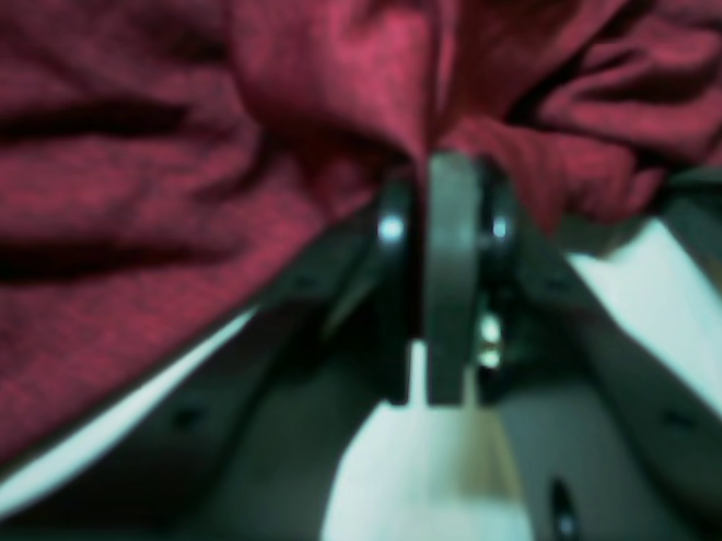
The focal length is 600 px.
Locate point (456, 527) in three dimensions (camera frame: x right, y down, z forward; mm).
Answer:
(26, 69, 162)

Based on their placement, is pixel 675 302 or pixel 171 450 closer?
pixel 171 450

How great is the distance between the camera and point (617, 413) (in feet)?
0.200

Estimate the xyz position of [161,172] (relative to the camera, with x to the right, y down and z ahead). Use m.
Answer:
(-0.046, -0.023, 0.145)

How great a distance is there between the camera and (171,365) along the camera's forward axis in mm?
153

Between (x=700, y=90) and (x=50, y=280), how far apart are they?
0.167 metres

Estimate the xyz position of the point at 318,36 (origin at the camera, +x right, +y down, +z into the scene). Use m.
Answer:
(-0.008, -0.046, 0.116)

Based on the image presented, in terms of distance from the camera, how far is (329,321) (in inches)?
3.25

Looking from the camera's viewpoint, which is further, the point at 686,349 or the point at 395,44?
the point at 686,349

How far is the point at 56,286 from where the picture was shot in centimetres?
14.6

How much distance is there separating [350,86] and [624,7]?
0.251ft

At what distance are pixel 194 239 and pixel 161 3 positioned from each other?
2.09 inches

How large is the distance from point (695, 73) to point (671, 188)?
0.098 ft

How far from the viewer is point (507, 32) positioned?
0.433 feet

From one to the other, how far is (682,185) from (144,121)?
0.134 m

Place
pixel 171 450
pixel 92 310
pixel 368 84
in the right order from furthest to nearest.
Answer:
pixel 92 310, pixel 368 84, pixel 171 450

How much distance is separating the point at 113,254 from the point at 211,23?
0.189 feet

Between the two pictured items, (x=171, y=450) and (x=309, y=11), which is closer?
(x=171, y=450)

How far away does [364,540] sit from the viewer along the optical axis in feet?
0.523

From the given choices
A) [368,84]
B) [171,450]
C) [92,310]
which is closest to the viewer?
[171,450]

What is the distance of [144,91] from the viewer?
13.5cm

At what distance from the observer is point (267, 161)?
144 mm

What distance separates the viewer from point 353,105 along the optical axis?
113 mm
